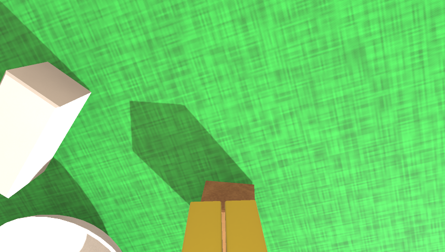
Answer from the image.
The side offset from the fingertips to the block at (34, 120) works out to 0.097 metres to the left.
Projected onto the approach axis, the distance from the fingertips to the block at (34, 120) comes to 0.075 metres.
